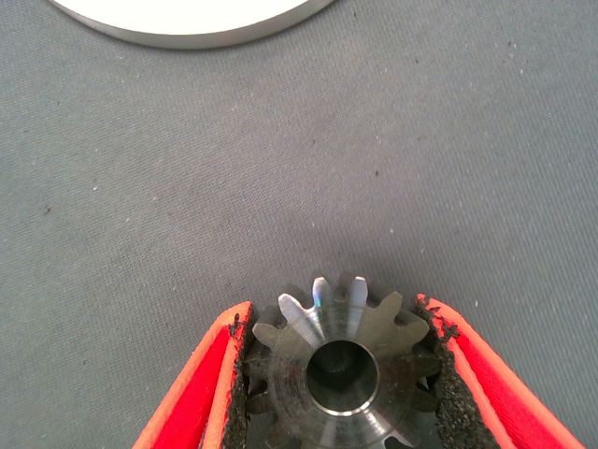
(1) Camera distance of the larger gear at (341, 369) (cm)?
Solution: 8.2 centimetres from the camera.
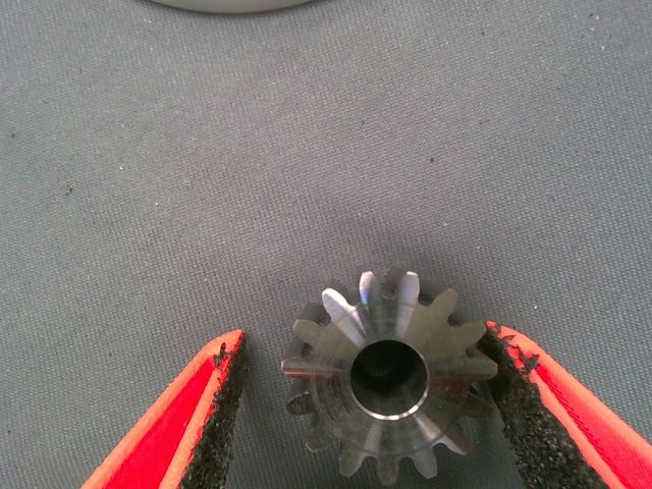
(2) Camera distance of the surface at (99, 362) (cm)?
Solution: 10.1 centimetres from the camera.
